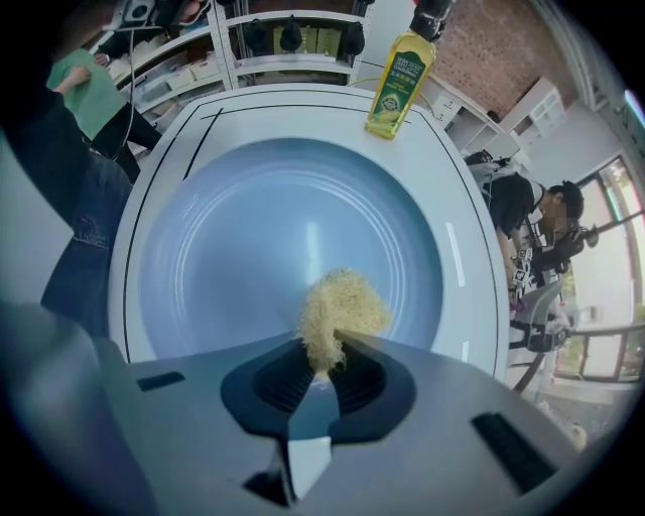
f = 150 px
how far away is the blue plate near (242, 242) from the camera in this shot
0.127 m
how far away is the spot at pixel (348, 251) from the camera in this shot
0.133 m
how far away is the yellow sponge near (341, 303) from the camera in this shot
0.111 m
how far away is the spot at pixel (339, 185) from the camera in this shot
0.140 m
how far away is the spot at pixel (248, 221) from the camera in this shot
0.131 m
how far away is the spot at pixel (192, 300) from the camera in this shot
0.107 m
What depth does the camera see the spot at pixel (287, 183) at?
0.139 m
Need depth of the spot at pixel (220, 294) from the camera.
0.113 m
